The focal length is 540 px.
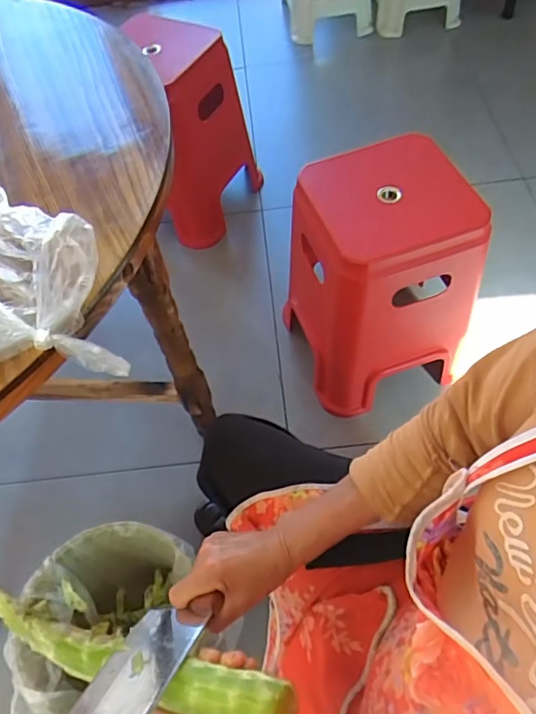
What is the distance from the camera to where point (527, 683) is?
0.787 feet

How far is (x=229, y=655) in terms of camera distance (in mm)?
411

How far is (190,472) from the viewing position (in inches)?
50.24

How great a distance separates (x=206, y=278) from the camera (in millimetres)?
1585

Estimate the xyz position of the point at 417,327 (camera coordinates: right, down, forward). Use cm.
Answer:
(29.6, -5.8, 106.9)

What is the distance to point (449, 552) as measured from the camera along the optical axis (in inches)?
13.84

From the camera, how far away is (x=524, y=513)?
27.3 centimetres

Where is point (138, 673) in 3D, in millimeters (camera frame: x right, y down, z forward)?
(-99, 243, 415)

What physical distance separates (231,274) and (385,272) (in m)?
0.77

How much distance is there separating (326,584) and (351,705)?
0.12 meters

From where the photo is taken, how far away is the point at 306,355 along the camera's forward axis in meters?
1.39

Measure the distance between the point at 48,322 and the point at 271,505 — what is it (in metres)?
0.31

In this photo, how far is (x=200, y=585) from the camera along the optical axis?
48.7 cm

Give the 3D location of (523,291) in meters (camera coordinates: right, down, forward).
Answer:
(0.657, -0.167, 1.390)

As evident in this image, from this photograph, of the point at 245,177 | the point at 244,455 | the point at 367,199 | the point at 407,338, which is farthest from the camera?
the point at 245,177

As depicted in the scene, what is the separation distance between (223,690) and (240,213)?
1464mm

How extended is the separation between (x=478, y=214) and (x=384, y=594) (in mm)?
664

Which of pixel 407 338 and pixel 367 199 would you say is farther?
pixel 407 338

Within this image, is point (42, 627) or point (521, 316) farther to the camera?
point (521, 316)

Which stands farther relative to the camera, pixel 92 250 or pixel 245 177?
pixel 245 177

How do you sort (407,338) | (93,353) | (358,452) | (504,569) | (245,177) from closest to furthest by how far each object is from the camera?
(504,569) → (93,353) → (407,338) → (358,452) → (245,177)

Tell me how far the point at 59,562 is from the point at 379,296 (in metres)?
0.69

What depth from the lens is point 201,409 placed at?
3.747 feet
